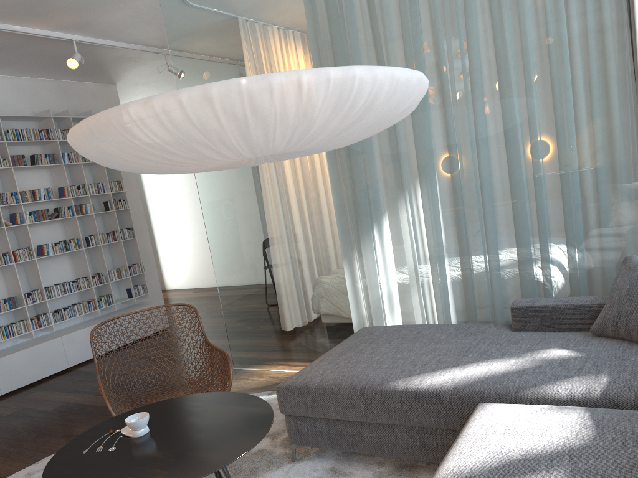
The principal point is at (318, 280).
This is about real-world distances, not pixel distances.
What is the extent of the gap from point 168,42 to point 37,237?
2.53 metres

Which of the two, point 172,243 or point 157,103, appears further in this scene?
point 172,243

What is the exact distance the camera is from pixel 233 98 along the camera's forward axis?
1.63 m

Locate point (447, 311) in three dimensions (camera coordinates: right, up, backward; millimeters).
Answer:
(777, -188, -3327)

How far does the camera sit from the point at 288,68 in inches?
138

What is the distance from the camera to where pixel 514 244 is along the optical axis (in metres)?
3.04

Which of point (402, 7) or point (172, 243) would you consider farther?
point (172, 243)

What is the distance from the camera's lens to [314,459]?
2673 millimetres

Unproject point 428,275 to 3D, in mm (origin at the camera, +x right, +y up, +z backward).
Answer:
(662, 30, -3337)

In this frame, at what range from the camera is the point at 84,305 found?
5512 mm

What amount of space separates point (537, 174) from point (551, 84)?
448 millimetres

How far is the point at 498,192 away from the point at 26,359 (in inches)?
164

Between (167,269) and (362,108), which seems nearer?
(362,108)

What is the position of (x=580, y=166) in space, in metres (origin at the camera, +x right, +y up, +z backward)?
(1.32, 0.58, -2.78)

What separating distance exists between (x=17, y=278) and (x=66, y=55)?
2031 mm

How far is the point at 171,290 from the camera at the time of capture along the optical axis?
30.0 ft

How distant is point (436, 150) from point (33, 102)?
425cm

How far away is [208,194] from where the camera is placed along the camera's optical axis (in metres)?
4.08

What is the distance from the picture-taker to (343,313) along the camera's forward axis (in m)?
3.71

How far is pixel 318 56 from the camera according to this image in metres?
3.38

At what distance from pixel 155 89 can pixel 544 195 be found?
5441 mm

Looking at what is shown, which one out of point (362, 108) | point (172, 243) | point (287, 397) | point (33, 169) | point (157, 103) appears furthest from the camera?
point (172, 243)

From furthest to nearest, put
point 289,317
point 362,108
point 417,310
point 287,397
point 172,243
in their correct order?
point 172,243
point 289,317
point 417,310
point 287,397
point 362,108
